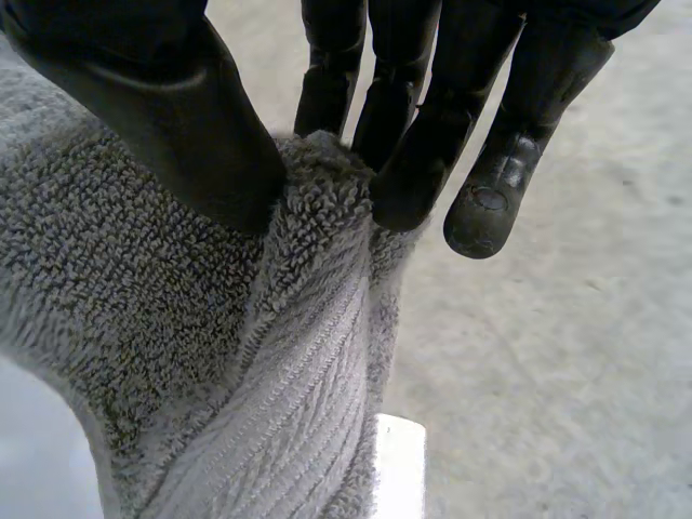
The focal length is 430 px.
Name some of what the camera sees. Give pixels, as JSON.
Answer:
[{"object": "towel", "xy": [216, 357]}]

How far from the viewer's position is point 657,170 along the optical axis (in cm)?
57.1

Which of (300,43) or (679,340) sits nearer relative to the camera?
(679,340)

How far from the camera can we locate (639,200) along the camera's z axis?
0.576m

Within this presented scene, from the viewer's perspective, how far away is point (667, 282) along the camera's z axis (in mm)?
567

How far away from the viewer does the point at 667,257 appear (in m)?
0.567

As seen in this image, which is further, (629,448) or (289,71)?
(289,71)

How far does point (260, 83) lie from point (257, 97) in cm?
2.3

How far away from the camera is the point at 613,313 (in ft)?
1.912

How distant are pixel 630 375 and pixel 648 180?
0.880ft

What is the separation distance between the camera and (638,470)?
574mm

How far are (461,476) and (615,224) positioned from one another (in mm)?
425

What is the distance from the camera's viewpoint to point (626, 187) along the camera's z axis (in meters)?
0.581

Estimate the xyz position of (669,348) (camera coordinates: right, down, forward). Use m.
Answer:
(0.439, 0.124, 0.566)

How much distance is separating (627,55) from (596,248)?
268 millimetres

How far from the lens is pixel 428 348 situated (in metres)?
0.644

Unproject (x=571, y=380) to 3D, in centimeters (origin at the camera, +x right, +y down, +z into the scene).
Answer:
(32.3, 17.5, 59.5)
